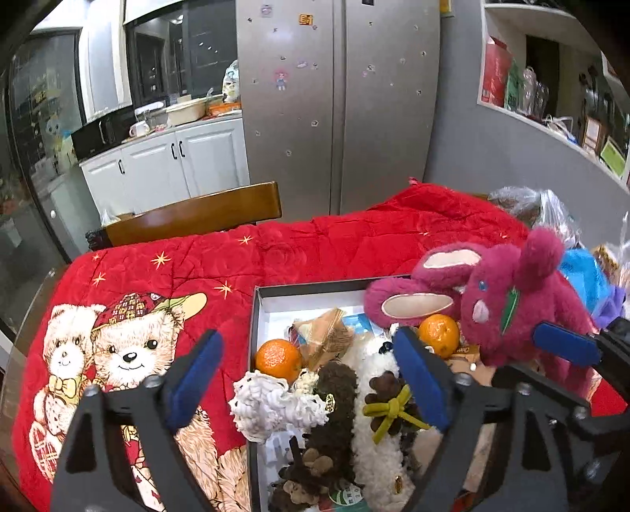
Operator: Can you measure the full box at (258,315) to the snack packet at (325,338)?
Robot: 6.5 centimeters
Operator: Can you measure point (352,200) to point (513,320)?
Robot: 114.7 centimeters
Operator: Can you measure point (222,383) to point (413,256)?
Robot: 27.5 centimeters
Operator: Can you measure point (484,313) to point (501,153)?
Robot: 91.1 centimeters
